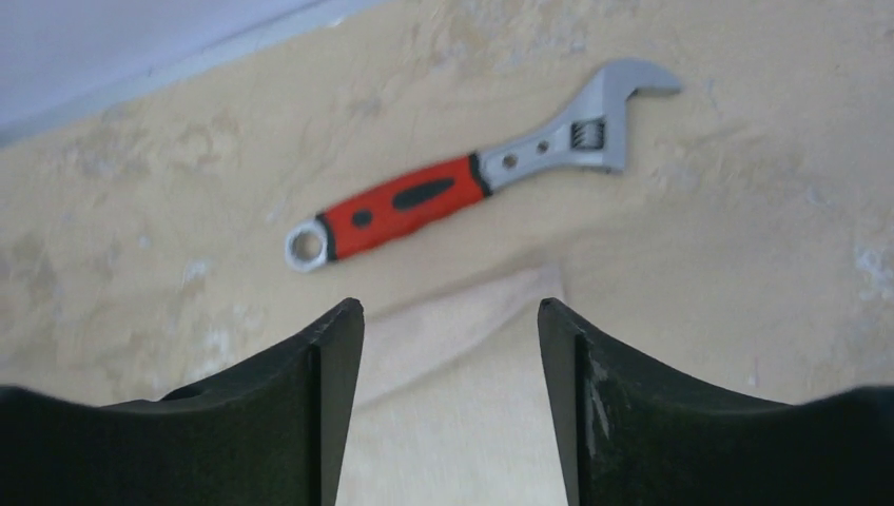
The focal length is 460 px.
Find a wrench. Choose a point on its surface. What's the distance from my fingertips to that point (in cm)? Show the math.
Where the fingertips would meet: pixel (450, 307), depth: about 15.0 cm
Wrench: pixel (582, 139), depth: about 26.8 cm
Ahead = object depth - fingertip depth = 26.8 - 15.0 = 11.8 cm
Right of the fingertips: about 7.6 cm
Down from the fingertips: about -8.6 cm
Total distance = sqrt(ahead^2 + right^2 + down^2) = sqrt(11.8^2 + 7.6^2 + (-8.6)^2) = 16.5 cm
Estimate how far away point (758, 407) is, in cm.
6.3
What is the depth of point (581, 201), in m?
0.28
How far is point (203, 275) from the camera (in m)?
0.31
